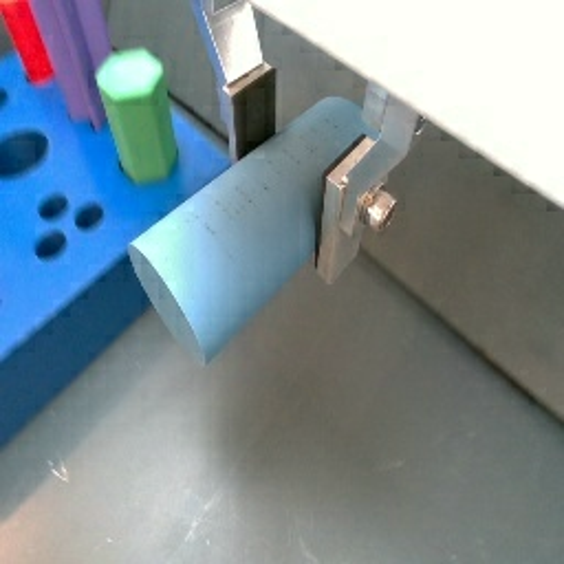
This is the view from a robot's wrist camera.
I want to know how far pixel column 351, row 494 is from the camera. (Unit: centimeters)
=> 20.2 centimeters
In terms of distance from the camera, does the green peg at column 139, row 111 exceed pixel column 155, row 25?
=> no
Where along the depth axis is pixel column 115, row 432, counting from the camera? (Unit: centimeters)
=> 21.3 centimeters
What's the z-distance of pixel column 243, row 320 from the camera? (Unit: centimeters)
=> 11.1 centimeters
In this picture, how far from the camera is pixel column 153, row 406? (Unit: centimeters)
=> 22.2 centimeters
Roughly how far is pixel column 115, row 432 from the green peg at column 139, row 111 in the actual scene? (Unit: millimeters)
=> 151 millimeters
